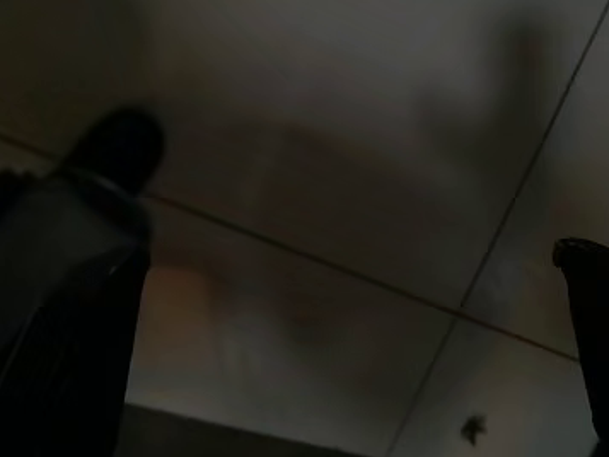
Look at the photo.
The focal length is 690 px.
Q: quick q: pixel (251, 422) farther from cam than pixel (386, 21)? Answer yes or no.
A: yes
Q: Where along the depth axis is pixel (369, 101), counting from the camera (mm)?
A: 645mm
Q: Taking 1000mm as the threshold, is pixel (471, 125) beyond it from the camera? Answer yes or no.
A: no
